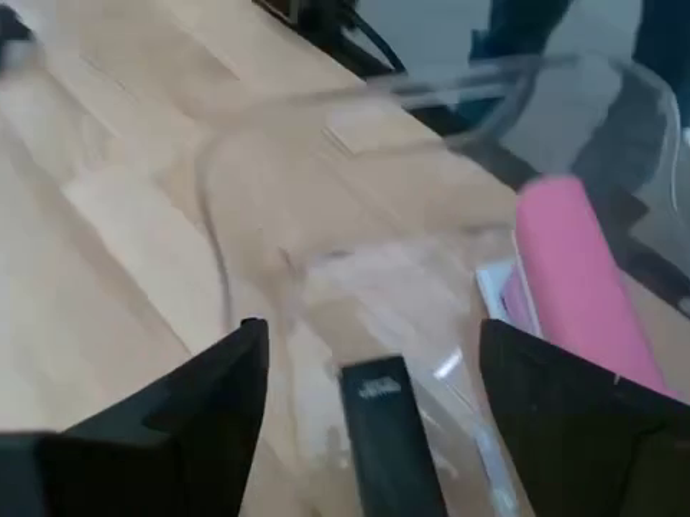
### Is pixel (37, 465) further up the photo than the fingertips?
no

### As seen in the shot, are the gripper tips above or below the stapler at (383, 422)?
above

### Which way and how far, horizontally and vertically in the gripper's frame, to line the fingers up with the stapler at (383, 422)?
right: 0.9 centimetres; down: 6.9 centimetres

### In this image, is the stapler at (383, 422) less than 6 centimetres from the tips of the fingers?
no

